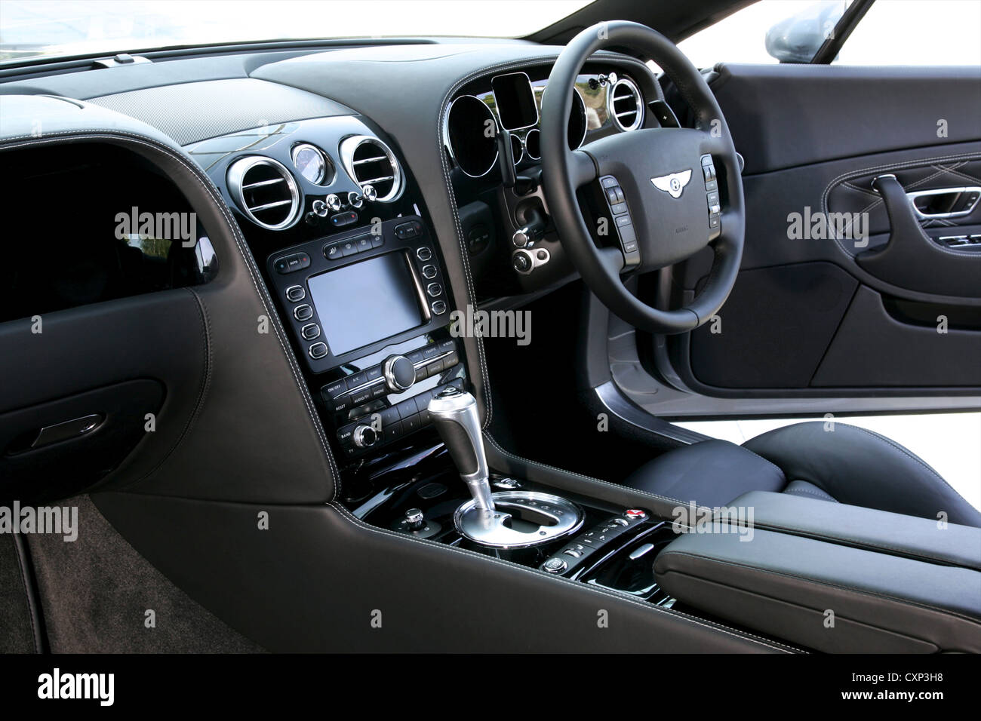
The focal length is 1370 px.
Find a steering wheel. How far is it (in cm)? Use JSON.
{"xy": [647, 185], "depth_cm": 160.6}
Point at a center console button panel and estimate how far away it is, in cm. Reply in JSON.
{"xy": [342, 255], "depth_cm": 151.4}
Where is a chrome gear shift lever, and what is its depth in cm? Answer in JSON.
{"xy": [463, 440], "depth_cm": 145.0}
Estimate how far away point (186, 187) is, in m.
1.38
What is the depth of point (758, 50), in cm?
212.4
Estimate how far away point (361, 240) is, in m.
1.54
